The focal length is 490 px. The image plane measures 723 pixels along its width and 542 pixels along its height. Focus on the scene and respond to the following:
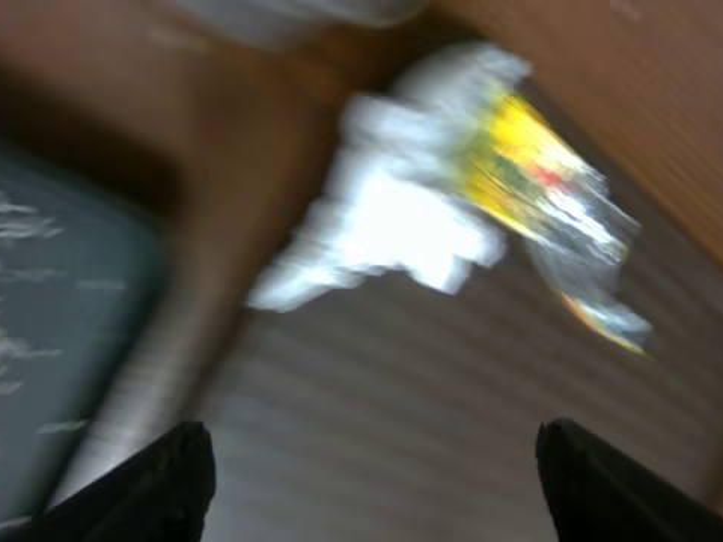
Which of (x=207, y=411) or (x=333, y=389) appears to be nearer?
(x=207, y=411)

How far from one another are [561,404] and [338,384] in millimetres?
154

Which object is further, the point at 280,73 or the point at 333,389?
the point at 333,389

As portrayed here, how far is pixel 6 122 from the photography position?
6.93 inches

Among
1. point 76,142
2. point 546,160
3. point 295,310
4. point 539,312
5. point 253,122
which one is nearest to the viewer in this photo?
point 76,142

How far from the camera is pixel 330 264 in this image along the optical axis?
0.757 feet

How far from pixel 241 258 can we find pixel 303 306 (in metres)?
0.036

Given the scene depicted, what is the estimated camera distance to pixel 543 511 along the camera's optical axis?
317 mm

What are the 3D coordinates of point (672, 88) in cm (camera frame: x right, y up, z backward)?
(19.5, 11.5, -29.9)

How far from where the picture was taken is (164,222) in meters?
0.202

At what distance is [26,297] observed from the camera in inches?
7.34

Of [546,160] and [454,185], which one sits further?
[546,160]

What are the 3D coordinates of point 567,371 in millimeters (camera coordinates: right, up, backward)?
(129, -63, -303)

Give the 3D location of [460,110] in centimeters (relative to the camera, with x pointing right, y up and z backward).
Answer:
(4.7, 7.6, -23.2)

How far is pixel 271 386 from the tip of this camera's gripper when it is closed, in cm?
14.4

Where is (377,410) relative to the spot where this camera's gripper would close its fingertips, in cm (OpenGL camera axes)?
(0.7, -3.9, -16.0)

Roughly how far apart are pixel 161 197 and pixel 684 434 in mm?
396

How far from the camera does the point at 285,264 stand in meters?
0.223

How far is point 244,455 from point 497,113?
0.207 m

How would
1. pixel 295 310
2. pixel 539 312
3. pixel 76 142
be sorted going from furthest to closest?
1. pixel 539 312
2. pixel 295 310
3. pixel 76 142

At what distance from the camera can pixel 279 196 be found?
0.218 metres

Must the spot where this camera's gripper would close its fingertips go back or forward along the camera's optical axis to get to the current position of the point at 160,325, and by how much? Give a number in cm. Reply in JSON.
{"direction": "forward", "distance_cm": 11.2}

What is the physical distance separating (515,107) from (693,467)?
32.6 centimetres

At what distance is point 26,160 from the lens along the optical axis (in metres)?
0.179

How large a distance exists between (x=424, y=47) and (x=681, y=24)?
0.183 meters

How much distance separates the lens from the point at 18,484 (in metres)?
0.196

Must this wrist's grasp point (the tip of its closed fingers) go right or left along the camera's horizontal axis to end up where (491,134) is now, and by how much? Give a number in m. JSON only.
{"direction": "right", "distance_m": 0.064}
